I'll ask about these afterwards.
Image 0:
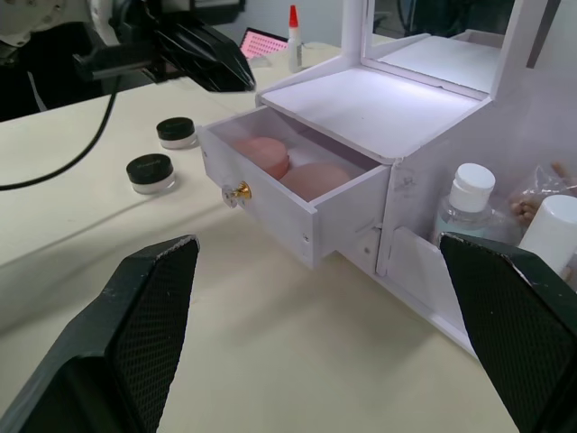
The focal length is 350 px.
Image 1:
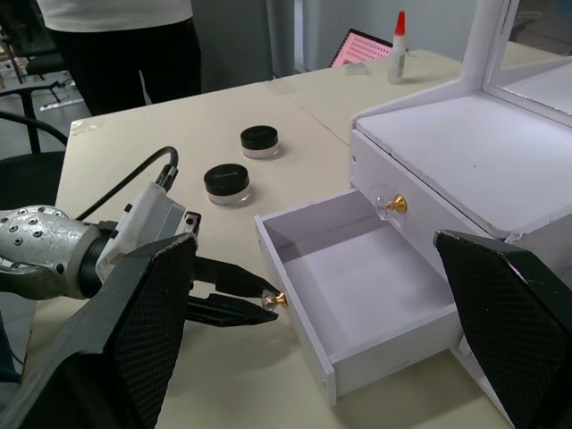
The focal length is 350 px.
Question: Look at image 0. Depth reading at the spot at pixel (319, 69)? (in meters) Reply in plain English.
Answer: From where the picture was taken, the spot at pixel (319, 69) is about 0.357 m away.

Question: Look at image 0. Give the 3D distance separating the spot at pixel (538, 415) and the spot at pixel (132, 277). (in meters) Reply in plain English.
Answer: The actual distance between the spot at pixel (538, 415) and the spot at pixel (132, 277) is close to 0.080 m.

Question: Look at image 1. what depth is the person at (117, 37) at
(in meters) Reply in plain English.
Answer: The distance from the camera to the person at (117, 37) is 0.875 m.

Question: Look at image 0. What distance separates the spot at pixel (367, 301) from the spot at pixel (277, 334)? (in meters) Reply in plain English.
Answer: distance from the spot at pixel (367, 301) to the spot at pixel (277, 334) is roughly 0.079 m

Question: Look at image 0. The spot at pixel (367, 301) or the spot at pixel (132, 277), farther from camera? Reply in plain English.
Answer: Between the spot at pixel (367, 301) and the spot at pixel (132, 277), the more distant from the lens is the spot at pixel (367, 301).

